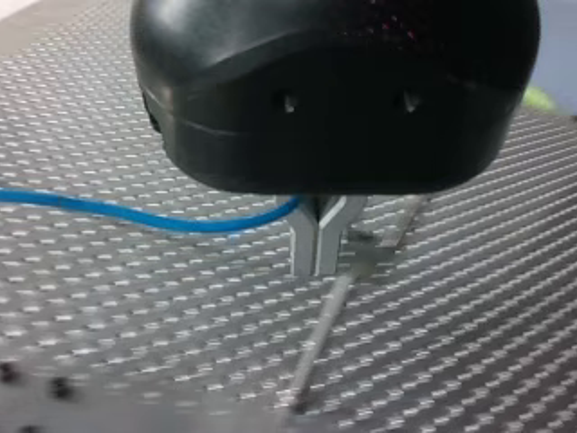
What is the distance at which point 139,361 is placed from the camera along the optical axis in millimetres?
316

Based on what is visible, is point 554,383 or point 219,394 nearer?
point 219,394

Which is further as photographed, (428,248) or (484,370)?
(428,248)

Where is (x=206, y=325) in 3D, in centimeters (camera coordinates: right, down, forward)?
(-5.3, 7.1, 35.1)

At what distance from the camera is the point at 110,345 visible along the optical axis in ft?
1.05

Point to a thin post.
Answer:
[314, 336]

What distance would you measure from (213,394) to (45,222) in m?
0.18

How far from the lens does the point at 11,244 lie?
366mm

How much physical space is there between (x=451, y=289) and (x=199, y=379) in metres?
0.23

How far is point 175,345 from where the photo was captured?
333 mm

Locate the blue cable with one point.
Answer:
[67,206]

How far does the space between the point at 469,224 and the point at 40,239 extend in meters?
0.38

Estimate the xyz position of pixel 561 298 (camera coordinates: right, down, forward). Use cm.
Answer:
(23.1, 7.0, 47.0)

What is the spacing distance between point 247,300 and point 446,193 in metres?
0.28

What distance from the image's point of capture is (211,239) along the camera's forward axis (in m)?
0.42

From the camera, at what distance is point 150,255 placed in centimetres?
39.1

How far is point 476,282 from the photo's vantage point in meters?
0.46

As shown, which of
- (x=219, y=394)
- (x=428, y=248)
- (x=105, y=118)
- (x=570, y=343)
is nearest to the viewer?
(x=219, y=394)

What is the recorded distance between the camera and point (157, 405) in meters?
0.30
